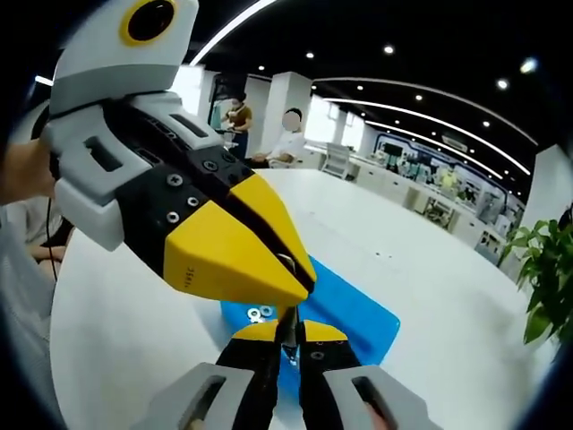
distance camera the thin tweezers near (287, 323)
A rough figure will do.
3 inches.
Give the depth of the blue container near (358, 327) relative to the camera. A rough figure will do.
8 inches.
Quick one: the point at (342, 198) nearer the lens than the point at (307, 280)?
No.
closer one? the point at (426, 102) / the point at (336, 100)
The point at (426, 102).
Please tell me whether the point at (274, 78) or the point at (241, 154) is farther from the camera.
The point at (274, 78).
